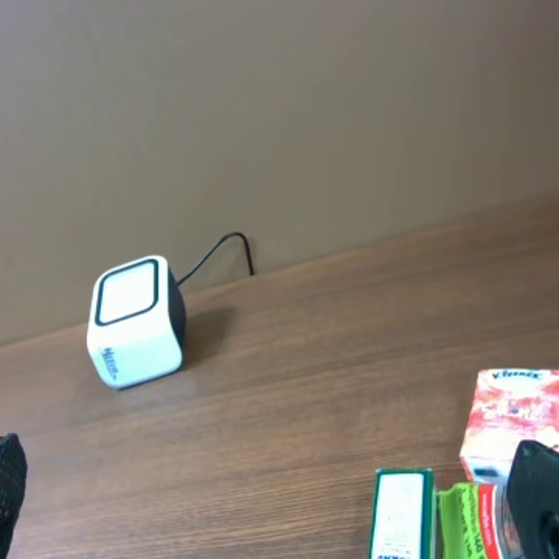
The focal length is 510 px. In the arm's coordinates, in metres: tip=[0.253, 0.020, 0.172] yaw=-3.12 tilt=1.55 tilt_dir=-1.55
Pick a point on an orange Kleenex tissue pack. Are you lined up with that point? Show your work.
Orange Kleenex tissue pack: at (525, 396)
Where the gripper would land if it went straight down: below the picture
Gap right in the picture ≈ 0.102 m
Gap up in the picture ≈ 0.159 m
Picture right, in the arm's axes = (cos(yaw), sin(yaw)) = (cos(-3.12), sin(-3.12)) = (-1.000, -0.022)
Picture up, in the arm's axes = (-sin(yaw), cos(yaw)) = (0.022, -1.000)
Move = gap right · picture right + gap up · picture up = 0.102 · (-1.000, -0.022) + 0.159 · (0.022, -1.000) = (-0.099, -0.161) m
Goal = tip + move = (0.253, 0.020) + (-0.099, -0.161) = (0.154, -0.141) m
Distance to move = √((-0.099)² + (-0.161)²) = 0.189 m
Lined up (within 0.02 m)? 0.189 ≥ 0.02, so no
